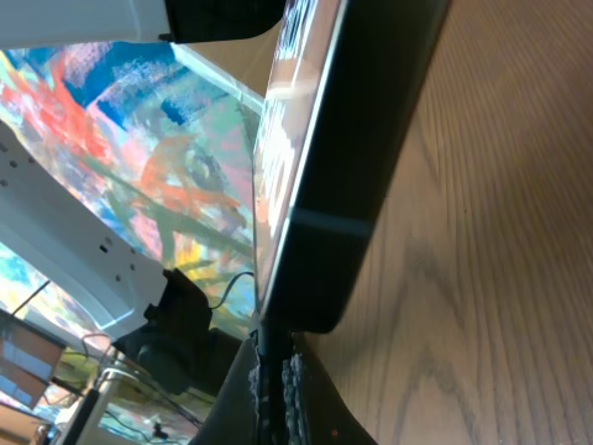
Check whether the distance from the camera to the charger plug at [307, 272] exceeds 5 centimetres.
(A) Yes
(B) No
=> A
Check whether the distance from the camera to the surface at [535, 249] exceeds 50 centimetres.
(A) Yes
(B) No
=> B
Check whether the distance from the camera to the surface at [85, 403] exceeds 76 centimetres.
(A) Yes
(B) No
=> A
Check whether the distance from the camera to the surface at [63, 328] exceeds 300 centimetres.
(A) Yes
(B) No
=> B
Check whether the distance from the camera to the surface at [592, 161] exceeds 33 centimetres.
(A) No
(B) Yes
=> A
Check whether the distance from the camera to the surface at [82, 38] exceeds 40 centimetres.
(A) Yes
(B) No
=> B
